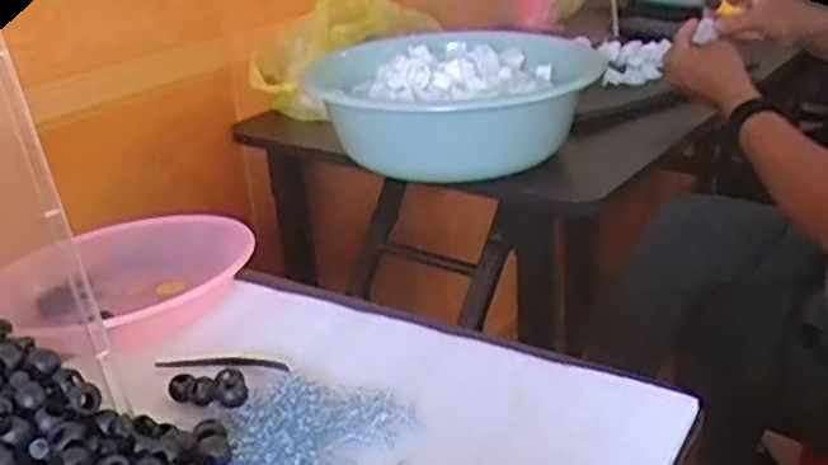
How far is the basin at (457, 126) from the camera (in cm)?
89.3
